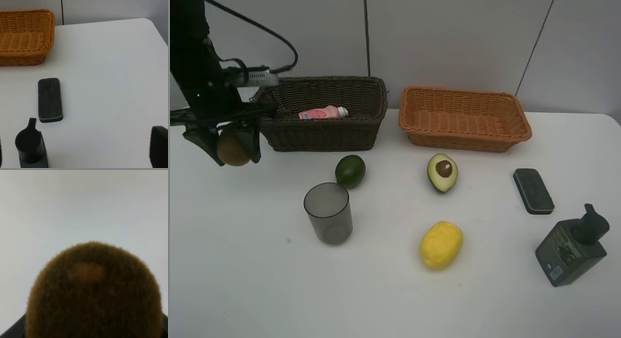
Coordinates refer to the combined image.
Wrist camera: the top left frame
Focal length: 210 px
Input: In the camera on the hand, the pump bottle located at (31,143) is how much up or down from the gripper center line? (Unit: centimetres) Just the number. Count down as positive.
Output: 8.6
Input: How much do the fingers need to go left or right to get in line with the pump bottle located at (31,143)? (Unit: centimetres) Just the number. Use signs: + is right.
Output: -4.8
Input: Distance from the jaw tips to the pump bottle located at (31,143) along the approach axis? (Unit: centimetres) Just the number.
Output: 10.8
